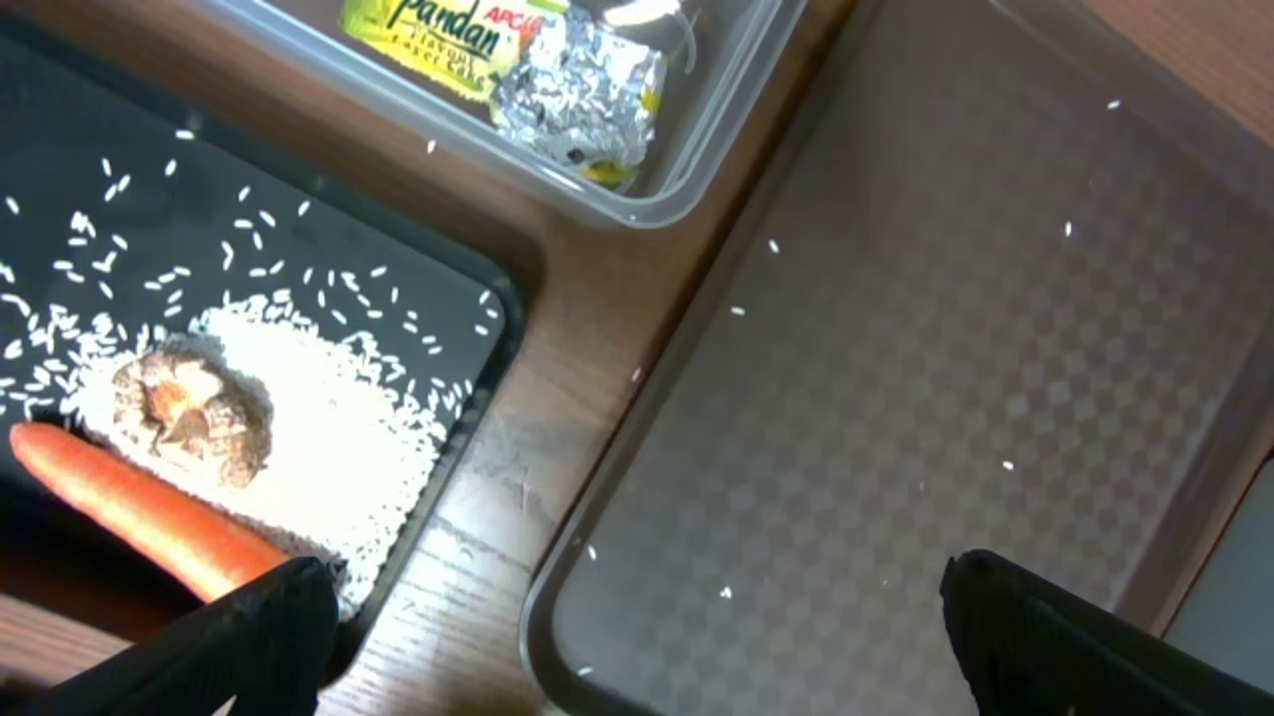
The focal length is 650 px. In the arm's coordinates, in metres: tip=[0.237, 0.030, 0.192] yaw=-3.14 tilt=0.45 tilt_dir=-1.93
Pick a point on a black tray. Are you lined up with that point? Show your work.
Black tray: pixel (498, 327)
Where the gripper would land: (563, 416)
Offset right in the image ≈ -0.030 m
Offset up in the image ≈ 0.040 m
Image right, in the arm's axes = (cos(yaw), sin(yaw)) = (cos(-3.14), sin(-3.14)) = (-1.000, -0.002)
Image up, in the arm's axes = (-sin(yaw), cos(yaw)) = (0.002, -1.000)
Move = offset right × image right + offset up × image up = -0.030 × (-1.000, -0.002) + 0.040 × (0.002, -1.000) = (0.030, -0.040) m
New position = tip + move = (0.237, 0.030) + (0.030, -0.040) = (0.267, -0.010) m
Distance to move = √(0.030² + (-0.040)²) = 0.050 m
Lined up (within 0.02 m)? 0.050 ≥ 0.02, so no
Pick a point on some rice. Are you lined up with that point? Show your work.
Rice: pixel (341, 406)
Where the gripper would land: (563, 416)
Offset right in the image ≈ -0.096 m
Offset up in the image ≈ 0.004 m
Image right, in the arm's axes = (cos(yaw), sin(yaw)) = (cos(-3.14), sin(-3.14)) = (-1.000, -0.002)
Image up, in the arm's axes = (-sin(yaw), cos(yaw)) = (0.002, -1.000)
Move = offset right × image right + offset up × image up = -0.096 × (-1.000, -0.002) + 0.004 × (0.002, -1.000) = (0.096, -0.004) m
New position = tip + move = (0.237, 0.030) + (0.096, -0.004) = (0.333, 0.026) m
Distance to move = √(0.096² + (-0.004)²) = 0.096 m
Lined up (within 0.02 m)? 0.096 ≥ 0.02, so no
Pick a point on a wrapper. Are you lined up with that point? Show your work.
Wrapper: pixel (578, 90)
Where the gripper would land: (563, 416)
Offset right in the image ≈ 0.003 m
Offset up in the image ≈ 0.140 m
Image right, in the arm's axes = (cos(yaw), sin(yaw)) = (cos(-3.14), sin(-3.14)) = (-1.000, -0.002)
Image up, in the arm's axes = (-sin(yaw), cos(yaw)) = (0.002, -1.000)
Move = offset right × image right + offset up × image up = 0.003 × (-1.000, -0.002) + 0.140 × (0.002, -1.000) = (-0.003, -0.140) m
New position = tip + move = (0.237, 0.030) + (-0.003, -0.140) = (0.234, -0.110) m
Distance to move = √((-0.003)² + (-0.140)²) = 0.140 m
Lined up (within 0.02 m)? 0.140 ≥ 0.02, so no
